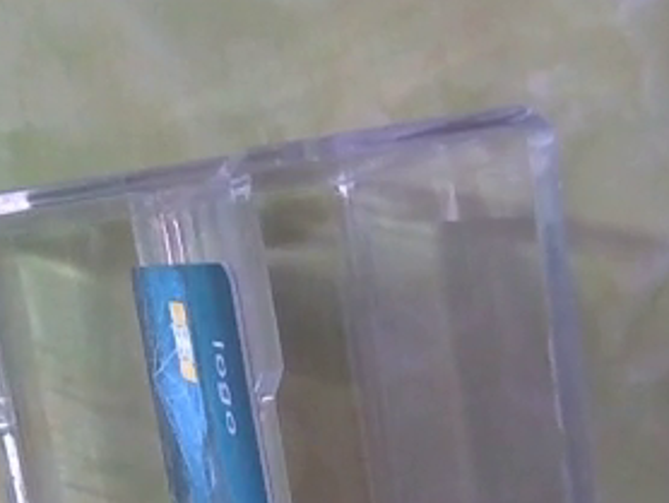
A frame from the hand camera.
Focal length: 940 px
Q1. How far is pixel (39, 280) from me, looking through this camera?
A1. approximately 15.8 centimetres

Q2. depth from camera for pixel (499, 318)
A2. approximately 15.9 centimetres

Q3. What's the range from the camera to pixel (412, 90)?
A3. approximately 15.8 centimetres

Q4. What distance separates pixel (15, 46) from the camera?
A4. approximately 15.7 centimetres

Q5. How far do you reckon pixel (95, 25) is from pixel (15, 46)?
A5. approximately 1.3 centimetres

